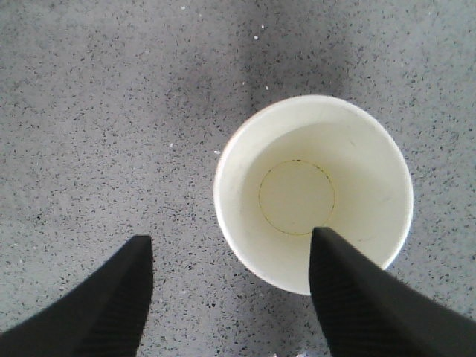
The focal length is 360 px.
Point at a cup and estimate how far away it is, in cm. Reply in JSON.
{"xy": [311, 163], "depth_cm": 29.1}
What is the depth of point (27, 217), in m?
0.321
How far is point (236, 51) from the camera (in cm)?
31.3
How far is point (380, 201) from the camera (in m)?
0.183
